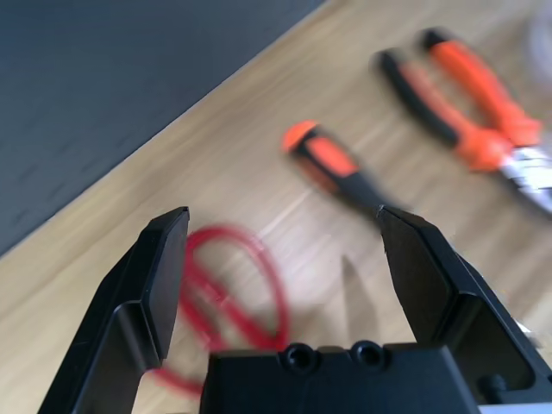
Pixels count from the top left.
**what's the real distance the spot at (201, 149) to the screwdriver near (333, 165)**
Roughly 9.2 cm.

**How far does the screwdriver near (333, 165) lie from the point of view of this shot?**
It's roughly 20.3 cm from the lens.

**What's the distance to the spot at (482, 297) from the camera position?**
Roughly 7.8 cm.

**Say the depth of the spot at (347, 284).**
20.1 cm.

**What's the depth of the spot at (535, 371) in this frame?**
It's about 6.4 cm away.

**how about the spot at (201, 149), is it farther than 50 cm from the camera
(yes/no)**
no

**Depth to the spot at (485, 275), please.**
It's 19.6 cm away.

